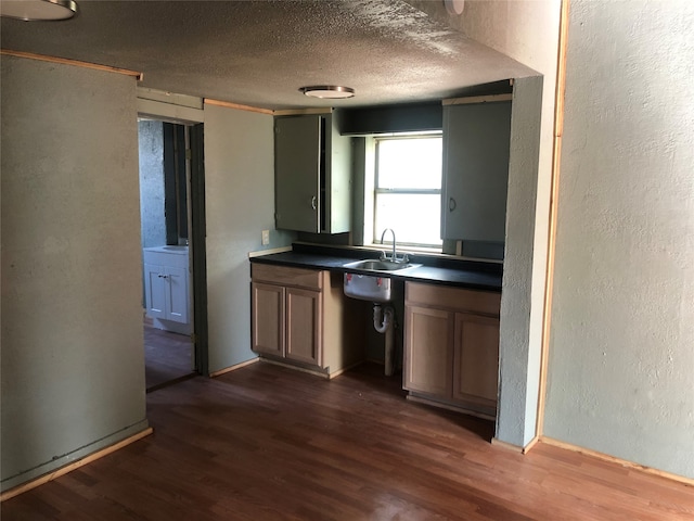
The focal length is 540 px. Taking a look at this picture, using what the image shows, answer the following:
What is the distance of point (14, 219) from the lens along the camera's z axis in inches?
97.6

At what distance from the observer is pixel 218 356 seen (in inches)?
163

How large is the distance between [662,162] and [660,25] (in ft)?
2.14

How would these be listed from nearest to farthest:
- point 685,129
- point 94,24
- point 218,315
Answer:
point 94,24, point 685,129, point 218,315

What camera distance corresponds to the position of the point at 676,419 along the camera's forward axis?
2721 millimetres

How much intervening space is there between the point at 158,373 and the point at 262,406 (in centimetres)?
107

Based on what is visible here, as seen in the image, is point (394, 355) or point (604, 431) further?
point (394, 355)

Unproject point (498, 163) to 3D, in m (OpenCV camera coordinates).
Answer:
(0.97, -0.62, 3.46)

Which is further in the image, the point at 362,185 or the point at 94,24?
the point at 362,185

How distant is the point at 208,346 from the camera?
4066mm

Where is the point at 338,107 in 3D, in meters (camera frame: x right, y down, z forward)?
(-0.06, -1.18, 4.19)

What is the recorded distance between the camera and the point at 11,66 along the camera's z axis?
242 centimetres

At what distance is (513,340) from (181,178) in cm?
386

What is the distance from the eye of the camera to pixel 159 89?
3438 millimetres

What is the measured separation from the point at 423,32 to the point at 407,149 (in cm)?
223

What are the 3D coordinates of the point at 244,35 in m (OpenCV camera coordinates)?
(-0.40, -0.88, 2.11)

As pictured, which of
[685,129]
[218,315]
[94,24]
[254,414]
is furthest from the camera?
[218,315]

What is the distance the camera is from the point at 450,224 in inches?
145

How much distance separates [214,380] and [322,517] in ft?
6.18

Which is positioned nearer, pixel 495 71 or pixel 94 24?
pixel 94 24

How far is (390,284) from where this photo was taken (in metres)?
3.69

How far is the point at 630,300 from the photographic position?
279 cm

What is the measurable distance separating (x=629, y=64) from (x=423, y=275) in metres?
1.65
